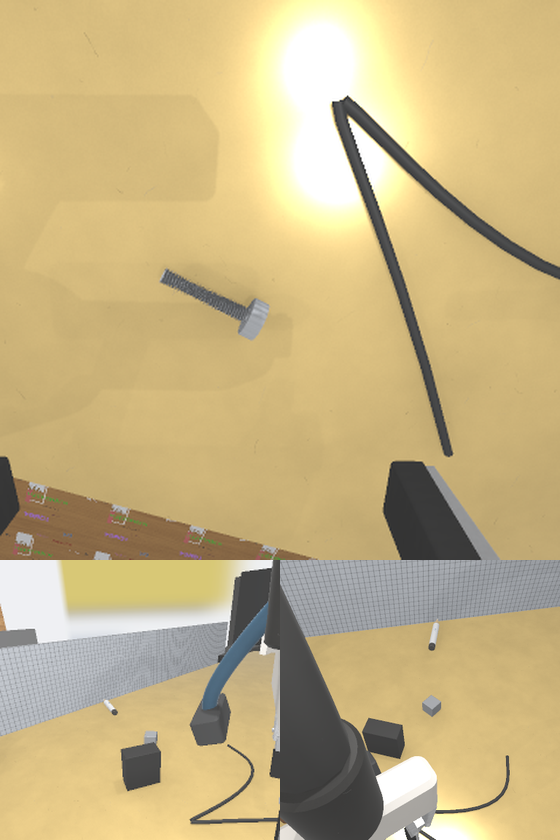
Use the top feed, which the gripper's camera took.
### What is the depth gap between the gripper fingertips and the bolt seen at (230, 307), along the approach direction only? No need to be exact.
Approx. 4 in.

